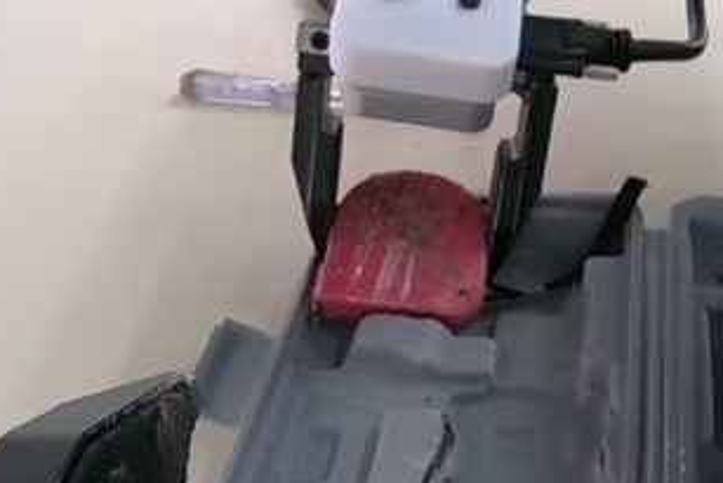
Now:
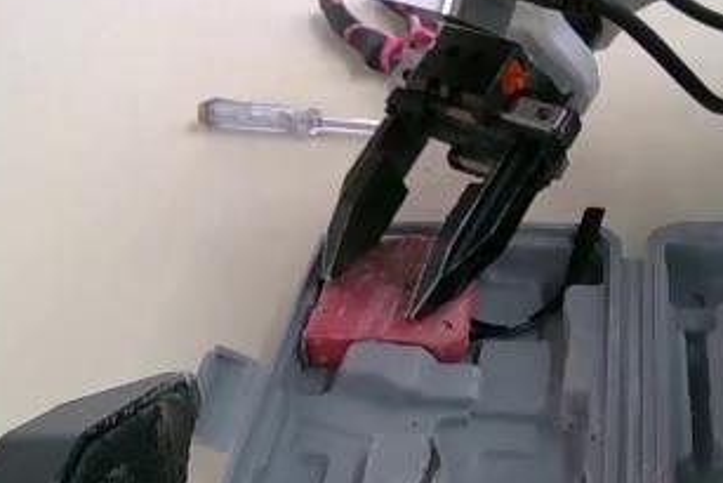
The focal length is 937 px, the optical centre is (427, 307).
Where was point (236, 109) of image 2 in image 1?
[220, 82]
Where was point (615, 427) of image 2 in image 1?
[628, 404]
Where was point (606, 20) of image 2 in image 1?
moved
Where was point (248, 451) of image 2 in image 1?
[248, 429]
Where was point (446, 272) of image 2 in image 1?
moved
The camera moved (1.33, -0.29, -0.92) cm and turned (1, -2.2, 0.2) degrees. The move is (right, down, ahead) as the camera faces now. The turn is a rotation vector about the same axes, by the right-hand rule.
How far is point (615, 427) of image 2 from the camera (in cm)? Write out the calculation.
Match in image 1: (628, 404)
Lens distortion: small
Without the rotation = (628, 404) rotated by (-1, 2.2, -0.2) degrees = (667, 421)
Shift in x = 667 - 615 = 52 px
Pixels from centre = 667 - 427 = 240 px
Depth = (focal length * move right - pixels from centre * move ahead) / shift = (937 * 1.33 - 240 * (-0.92)) / 52 = (1246.21 - (-220.8)) / 52 = 1467.01 / 52 = 28.2 cm
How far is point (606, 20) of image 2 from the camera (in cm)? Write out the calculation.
Match in image 1: it moved, so can't triangulate
Depth ≈ 33.4 cm
